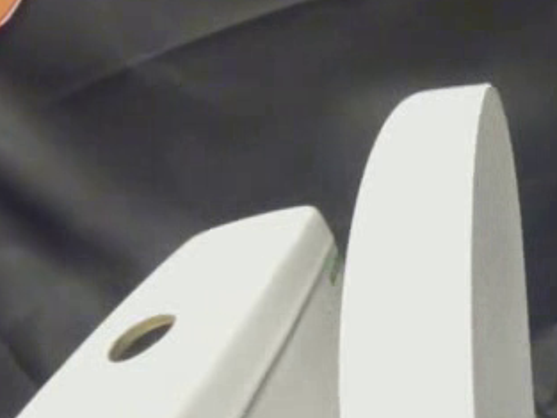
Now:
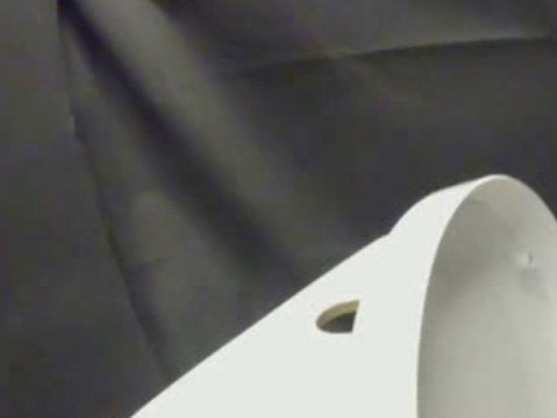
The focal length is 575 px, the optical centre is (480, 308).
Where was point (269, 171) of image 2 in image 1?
[105, 194]
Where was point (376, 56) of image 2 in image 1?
[173, 52]
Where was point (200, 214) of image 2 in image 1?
[55, 254]
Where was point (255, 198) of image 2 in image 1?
[99, 224]
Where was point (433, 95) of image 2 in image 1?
[237, 77]
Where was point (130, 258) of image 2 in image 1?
[7, 315]
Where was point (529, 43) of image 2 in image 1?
[319, 1]
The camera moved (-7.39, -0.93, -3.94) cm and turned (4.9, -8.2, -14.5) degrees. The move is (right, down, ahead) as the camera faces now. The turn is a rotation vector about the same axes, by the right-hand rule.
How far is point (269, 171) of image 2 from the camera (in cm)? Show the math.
Match in image 1: (105, 194)
Lens distortion: too large to triangulate
Depth ≈ 93.0 cm
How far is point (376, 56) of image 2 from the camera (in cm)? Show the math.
Match in image 1: (173, 52)
Lens distortion: too large to triangulate
Depth ≈ 79.4 cm
